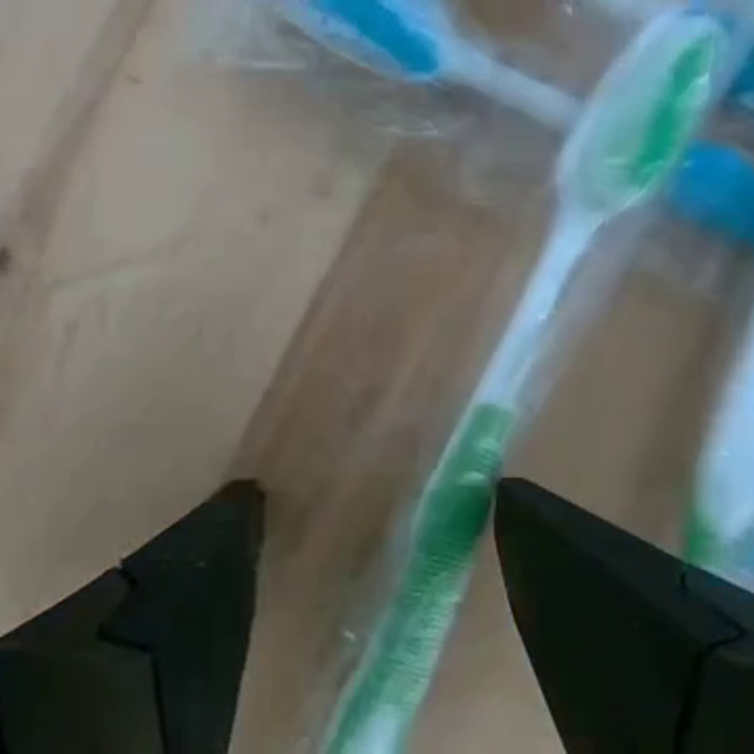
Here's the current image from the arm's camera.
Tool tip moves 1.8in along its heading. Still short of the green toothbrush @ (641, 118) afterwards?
no
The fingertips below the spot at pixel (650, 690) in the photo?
no
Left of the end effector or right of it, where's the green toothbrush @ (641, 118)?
right
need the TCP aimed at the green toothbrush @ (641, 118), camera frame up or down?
up
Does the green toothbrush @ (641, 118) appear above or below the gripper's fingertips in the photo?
above
